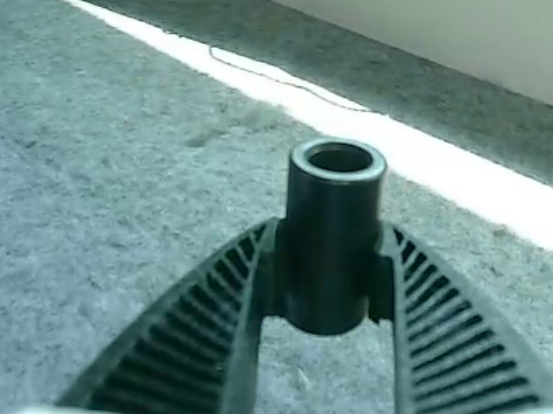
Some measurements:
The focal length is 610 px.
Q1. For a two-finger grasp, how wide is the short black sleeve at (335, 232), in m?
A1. approx. 0.018 m

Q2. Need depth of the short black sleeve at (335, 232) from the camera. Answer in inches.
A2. approx. 4.5 in

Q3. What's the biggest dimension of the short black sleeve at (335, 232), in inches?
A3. approx. 1.5 in

